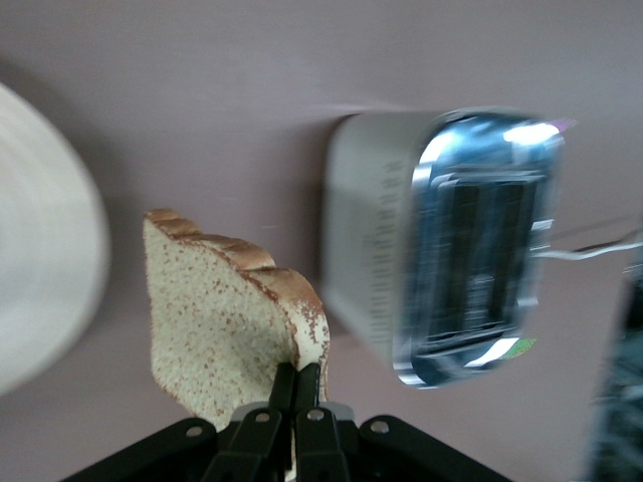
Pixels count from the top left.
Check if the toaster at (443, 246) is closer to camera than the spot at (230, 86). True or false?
True.

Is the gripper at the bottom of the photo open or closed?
Closed, gripping something

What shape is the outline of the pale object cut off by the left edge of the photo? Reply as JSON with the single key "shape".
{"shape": "round"}

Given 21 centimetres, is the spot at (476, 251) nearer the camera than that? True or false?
False.

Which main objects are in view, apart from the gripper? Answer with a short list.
Bread slice, toaster, cord, round plate

